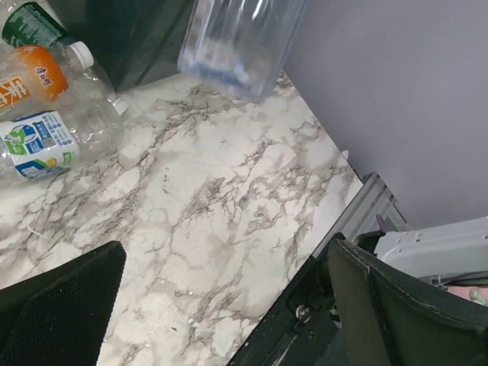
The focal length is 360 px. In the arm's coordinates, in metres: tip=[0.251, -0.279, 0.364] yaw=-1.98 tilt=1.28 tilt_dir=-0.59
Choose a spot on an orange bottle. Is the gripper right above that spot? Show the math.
Orange bottle: pixel (9, 87)
Spot straight below the gripper: (80, 304)
Gap right in the picture ≈ -0.115 m
Gap up in the picture ≈ 0.213 m
Picture right, in the arm's axes = (cos(yaw), sin(yaw)) = (cos(-1.98), sin(-1.98)) = (-0.398, -0.917)
Picture up, in the arm's axes = (-sin(yaw), cos(yaw)) = (0.917, -0.398)
Move = gap right × picture right + gap up × picture up = -0.115 × (-0.398, -0.917) + 0.213 × (0.917, -0.398) = (0.241, 0.021) m
Target = tip + move = (0.251, -0.279) + (0.241, 0.021) = (0.492, -0.258) m
Distance to move = √(0.241² + 0.021²) = 0.242 m
Lined up (within 0.02 m)? 0.242 ≥ 0.02, so no
